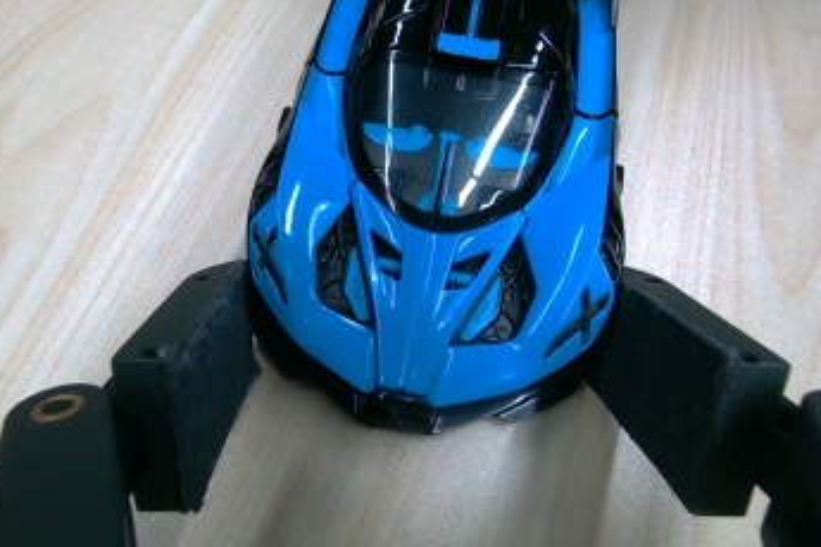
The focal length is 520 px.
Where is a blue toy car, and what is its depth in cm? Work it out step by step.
Location: (434, 217)
Edge pixels: (251, 204), (617, 204)
Apparent span = 617 − 251 = 366 px
True span ≈ 6.0 cm
Depth = focal length × true span ÷ apparent span = 520 × 6.0 ÷ 366 = 8.5 cm
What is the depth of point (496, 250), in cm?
8.0
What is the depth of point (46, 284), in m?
0.113
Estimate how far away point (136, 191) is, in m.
0.123
